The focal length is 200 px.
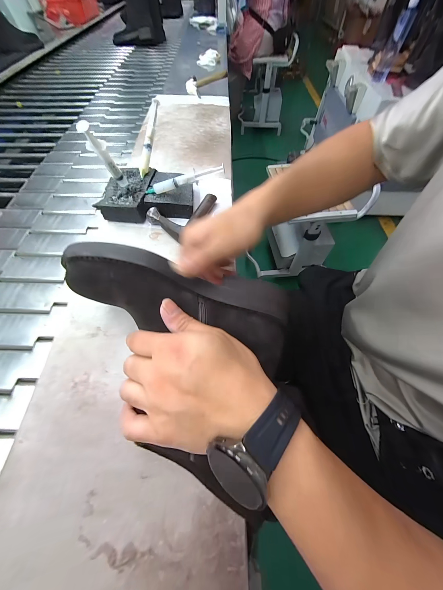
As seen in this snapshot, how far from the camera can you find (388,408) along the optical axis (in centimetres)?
28.8

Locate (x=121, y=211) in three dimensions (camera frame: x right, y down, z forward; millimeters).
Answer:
(-179, -150, 367)

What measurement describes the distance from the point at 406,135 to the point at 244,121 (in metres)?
2.33

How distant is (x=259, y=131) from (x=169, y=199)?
222.9 centimetres

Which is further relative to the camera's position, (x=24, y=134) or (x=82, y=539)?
(x=24, y=134)

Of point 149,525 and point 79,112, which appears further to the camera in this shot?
point 79,112

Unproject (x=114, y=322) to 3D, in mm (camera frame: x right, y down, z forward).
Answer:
(-150, 39, 285)

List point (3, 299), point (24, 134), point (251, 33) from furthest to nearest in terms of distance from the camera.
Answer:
point (251, 33), point (24, 134), point (3, 299)

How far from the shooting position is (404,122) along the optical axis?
236 millimetres

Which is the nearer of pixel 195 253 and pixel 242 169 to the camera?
pixel 195 253

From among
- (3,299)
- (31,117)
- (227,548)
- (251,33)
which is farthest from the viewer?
(251,33)

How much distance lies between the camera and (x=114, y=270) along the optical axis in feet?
0.69

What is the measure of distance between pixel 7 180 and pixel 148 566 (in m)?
0.85

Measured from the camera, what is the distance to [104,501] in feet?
0.64

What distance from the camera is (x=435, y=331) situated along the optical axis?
190mm

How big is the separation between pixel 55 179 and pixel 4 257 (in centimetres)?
27.3

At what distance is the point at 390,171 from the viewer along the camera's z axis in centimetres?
27.7

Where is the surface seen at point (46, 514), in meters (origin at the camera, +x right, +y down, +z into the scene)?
(-0.165, 0.207, 0.192)

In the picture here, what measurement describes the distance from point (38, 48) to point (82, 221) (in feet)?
4.79

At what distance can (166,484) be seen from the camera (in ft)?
0.67

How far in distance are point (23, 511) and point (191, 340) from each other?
9.26 inches

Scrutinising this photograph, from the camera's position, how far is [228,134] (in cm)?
56.9

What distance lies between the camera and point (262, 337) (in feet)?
0.72
